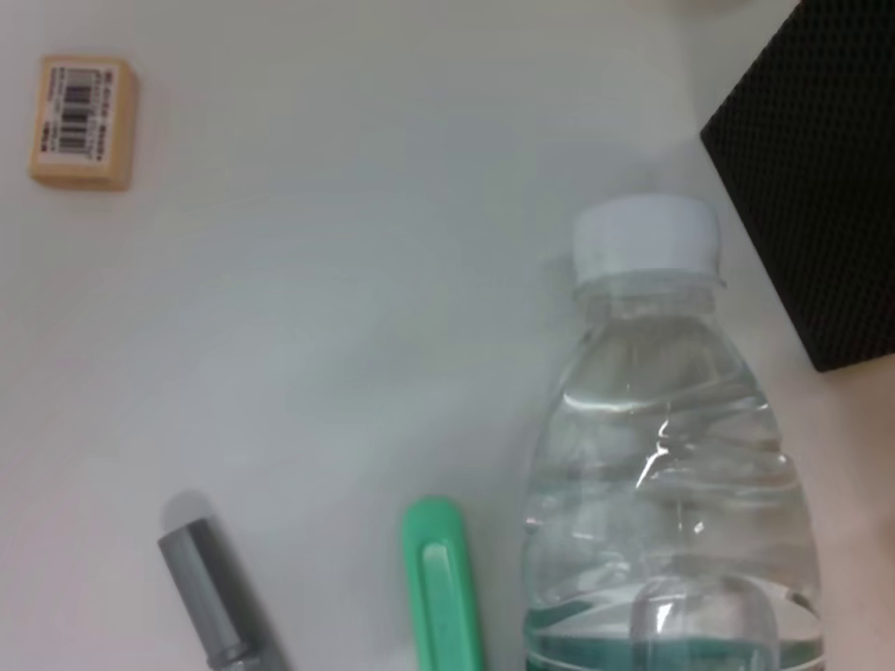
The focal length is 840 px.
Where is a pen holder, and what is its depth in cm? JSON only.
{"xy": [818, 210], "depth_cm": 18.5}
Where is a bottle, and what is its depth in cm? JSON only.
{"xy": [670, 463], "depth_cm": 18.5}
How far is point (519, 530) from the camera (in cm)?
21.0
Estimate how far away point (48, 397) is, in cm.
21.2
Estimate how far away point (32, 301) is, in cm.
21.6
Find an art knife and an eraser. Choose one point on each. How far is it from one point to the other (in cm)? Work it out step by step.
Art knife: at (445, 589), depth ≈ 20.1 cm
Eraser: at (84, 118), depth ≈ 21.4 cm
Offset in the image plane ≈ 14.6 cm
Depth offset = 21.4 − 20.1 = 1.3 cm
Straight-line distance = √(offset in the image plane² + depth offset²) = √(14.6² + 1.3²) = 14.7 cm
